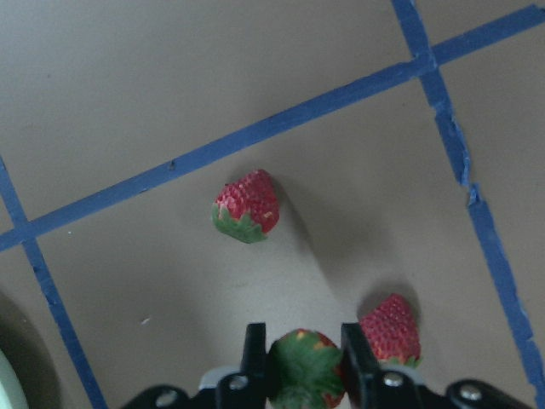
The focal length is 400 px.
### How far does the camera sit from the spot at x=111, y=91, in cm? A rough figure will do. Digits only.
21

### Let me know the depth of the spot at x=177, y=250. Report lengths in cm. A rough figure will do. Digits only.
22

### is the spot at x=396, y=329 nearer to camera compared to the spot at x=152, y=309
yes

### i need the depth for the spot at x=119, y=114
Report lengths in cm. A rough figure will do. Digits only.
21

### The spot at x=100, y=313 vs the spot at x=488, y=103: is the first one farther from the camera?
yes

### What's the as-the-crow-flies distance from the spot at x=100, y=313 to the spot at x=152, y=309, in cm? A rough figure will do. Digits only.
3

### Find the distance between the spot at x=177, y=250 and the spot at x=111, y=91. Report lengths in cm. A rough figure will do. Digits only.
9

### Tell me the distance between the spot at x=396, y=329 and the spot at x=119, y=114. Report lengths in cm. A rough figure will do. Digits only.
18

